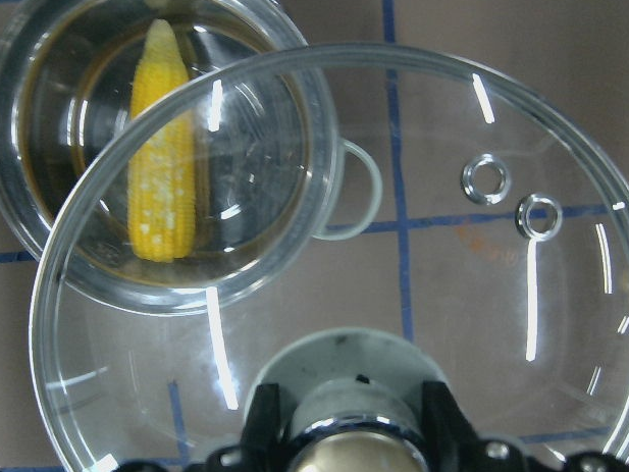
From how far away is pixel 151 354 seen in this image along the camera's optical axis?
1.215 ft

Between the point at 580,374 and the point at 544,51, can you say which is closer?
the point at 544,51

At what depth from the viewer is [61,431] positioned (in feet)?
0.63

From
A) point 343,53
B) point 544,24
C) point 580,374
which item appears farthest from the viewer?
point 580,374

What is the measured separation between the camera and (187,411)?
399 millimetres

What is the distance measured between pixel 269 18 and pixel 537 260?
1.077 ft

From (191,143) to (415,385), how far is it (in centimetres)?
25.7

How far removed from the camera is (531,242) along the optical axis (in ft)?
1.49

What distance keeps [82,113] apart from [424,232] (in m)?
0.32

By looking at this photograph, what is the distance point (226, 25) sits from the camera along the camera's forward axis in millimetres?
353

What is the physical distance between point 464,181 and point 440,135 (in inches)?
1.93

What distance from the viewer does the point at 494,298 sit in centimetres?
46.4

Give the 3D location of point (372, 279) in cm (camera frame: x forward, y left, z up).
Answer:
(46.5, -5.7, -4.3)

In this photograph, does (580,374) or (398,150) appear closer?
(398,150)

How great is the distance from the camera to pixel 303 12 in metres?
0.42

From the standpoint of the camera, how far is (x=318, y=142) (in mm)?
311

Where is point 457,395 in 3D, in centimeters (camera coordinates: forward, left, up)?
(48.1, -14.5, -16.2)

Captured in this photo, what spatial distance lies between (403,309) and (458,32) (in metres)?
0.26

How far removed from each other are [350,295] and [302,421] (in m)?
0.34

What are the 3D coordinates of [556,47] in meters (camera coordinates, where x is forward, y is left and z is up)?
(0.422, -0.216, 0.168)

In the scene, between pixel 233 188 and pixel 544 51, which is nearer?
pixel 233 188

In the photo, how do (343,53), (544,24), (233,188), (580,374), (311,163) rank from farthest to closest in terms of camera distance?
(580,374) > (544,24) > (233,188) > (311,163) > (343,53)

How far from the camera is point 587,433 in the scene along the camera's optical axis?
0.48 meters
